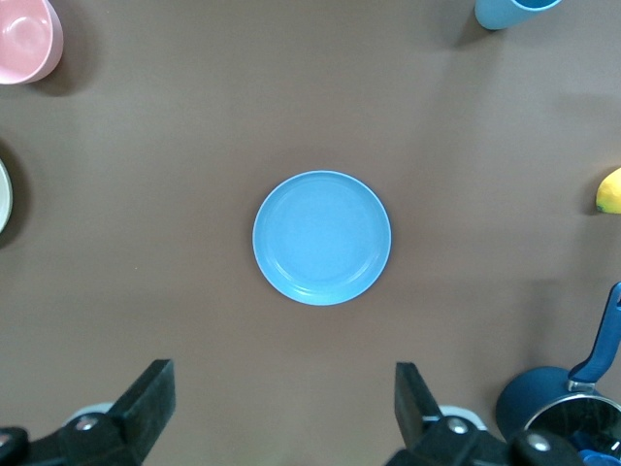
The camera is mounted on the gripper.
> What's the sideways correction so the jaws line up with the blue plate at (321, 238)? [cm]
2.7 centimeters to the right.
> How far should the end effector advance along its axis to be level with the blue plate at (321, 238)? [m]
0.394 meters.
